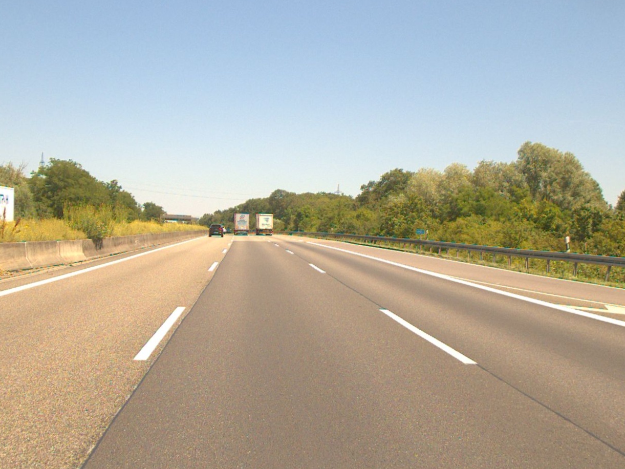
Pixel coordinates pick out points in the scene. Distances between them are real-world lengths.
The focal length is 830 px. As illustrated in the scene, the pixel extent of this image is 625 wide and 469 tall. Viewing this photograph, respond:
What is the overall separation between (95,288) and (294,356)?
10578 mm

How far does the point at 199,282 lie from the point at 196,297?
4533 millimetres

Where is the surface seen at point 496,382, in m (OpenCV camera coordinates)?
(1.82, 1.39, 8.29)

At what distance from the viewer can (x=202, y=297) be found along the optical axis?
16.8 m

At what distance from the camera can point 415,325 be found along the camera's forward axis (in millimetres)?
12802

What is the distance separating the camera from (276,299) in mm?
16928

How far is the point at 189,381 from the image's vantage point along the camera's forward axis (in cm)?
812

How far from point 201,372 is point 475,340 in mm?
4340

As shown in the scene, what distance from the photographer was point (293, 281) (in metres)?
22.4

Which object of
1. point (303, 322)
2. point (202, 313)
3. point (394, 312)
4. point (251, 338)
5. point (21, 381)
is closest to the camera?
point (21, 381)

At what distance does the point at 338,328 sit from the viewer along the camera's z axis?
12257 millimetres

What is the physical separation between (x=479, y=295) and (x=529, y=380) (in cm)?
1093

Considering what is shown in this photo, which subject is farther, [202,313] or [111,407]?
[202,313]

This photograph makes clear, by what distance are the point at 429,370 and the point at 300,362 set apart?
1.39m

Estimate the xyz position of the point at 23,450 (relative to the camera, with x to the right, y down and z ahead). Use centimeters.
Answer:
(-192, 137, 544)

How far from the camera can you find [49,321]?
41.0 ft

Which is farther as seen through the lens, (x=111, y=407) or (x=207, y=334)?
(x=207, y=334)

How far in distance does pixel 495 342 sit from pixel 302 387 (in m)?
4.21

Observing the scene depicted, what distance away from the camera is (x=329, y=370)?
8.83 meters

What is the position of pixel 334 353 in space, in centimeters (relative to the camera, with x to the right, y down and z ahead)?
(26, 136, 993)

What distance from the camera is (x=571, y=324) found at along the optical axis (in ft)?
44.7

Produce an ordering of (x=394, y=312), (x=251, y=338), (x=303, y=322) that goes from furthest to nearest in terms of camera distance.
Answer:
(x=394, y=312) > (x=303, y=322) > (x=251, y=338)

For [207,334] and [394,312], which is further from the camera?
[394,312]
